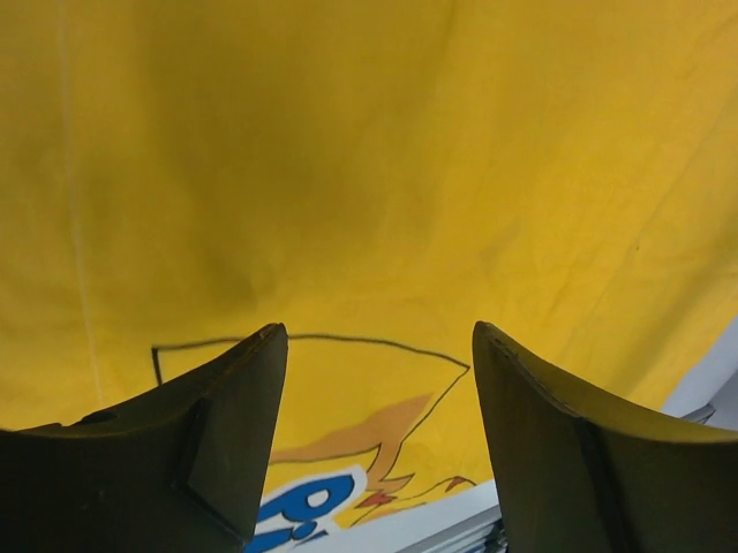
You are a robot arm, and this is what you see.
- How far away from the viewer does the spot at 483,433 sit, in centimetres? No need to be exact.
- Around 31 cm.
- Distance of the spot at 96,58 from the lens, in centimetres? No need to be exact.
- Around 10 cm.
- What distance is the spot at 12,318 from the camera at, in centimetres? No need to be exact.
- Around 12 cm.
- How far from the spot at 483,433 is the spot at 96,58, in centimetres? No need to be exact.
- Around 30 cm.
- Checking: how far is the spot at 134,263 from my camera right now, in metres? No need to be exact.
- Around 0.13 m.
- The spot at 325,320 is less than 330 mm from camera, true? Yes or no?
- Yes.
